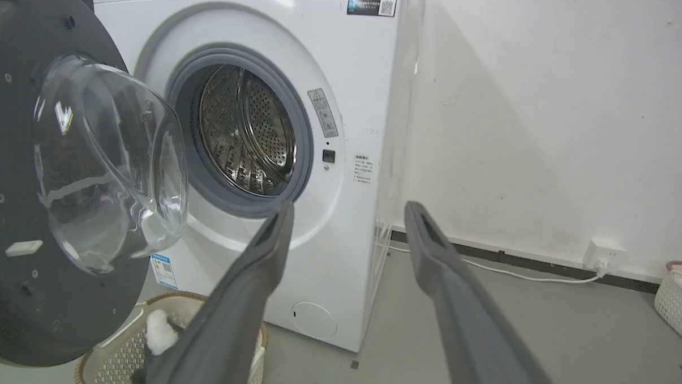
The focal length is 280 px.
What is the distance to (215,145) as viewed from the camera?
0.720m

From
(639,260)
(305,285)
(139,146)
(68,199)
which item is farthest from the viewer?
(639,260)

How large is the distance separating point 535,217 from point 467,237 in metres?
0.226

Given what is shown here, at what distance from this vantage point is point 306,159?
505mm

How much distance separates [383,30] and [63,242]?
454 mm

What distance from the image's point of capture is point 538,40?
733 millimetres

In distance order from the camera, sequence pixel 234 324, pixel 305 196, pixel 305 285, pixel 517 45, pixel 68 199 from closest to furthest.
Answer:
pixel 234 324, pixel 68 199, pixel 305 196, pixel 305 285, pixel 517 45

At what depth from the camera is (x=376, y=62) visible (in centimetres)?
39.1

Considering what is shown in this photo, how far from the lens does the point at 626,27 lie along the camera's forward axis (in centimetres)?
66.1

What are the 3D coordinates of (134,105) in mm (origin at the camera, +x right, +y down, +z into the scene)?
(-271, -114, 360)

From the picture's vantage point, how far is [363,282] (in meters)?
0.547

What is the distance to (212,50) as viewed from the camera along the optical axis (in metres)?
0.485

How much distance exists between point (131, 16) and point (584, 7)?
1038mm

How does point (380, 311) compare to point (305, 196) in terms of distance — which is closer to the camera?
point (305, 196)

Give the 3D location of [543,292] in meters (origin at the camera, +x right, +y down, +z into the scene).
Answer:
(0.657, 0.326, 0.879)

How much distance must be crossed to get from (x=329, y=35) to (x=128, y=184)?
0.332 m

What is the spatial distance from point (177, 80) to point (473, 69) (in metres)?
0.770

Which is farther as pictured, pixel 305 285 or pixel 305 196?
pixel 305 285

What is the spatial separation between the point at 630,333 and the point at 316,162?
3.282 feet

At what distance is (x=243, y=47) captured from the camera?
466 millimetres

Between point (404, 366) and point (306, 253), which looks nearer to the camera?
point (306, 253)

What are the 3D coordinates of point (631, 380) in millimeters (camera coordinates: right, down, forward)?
(695, 450, 607)

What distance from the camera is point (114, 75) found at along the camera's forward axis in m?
0.344
